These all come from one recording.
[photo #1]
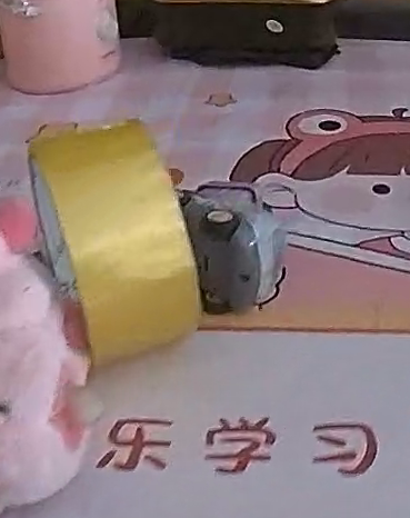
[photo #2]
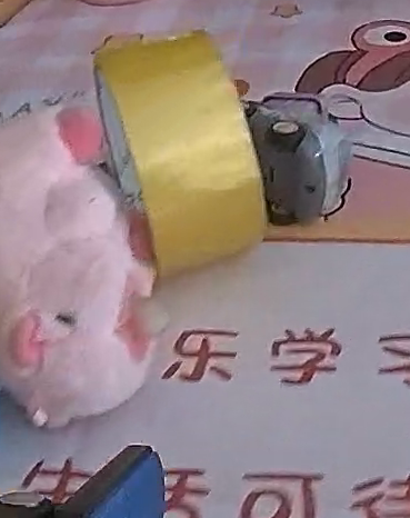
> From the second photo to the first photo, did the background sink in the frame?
yes
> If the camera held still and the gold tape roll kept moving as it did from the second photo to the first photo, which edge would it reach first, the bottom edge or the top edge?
the bottom edge
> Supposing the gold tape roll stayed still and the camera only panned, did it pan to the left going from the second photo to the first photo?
no
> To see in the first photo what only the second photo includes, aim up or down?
down
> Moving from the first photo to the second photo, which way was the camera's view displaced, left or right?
left
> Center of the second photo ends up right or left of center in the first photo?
left
